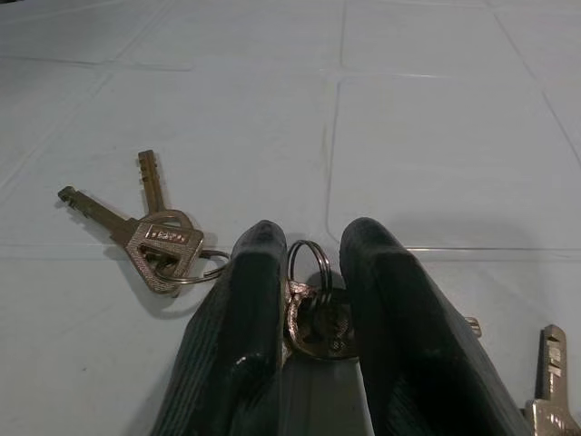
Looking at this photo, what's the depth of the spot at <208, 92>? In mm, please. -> 169 mm
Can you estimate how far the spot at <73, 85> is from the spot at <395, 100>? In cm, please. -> 15.0 cm
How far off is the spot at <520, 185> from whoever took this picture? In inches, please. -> 5.5 in
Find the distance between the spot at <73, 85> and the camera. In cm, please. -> 17.2 cm
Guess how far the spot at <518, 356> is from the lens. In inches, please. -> 3.9 in
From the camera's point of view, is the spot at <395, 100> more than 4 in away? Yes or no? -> yes
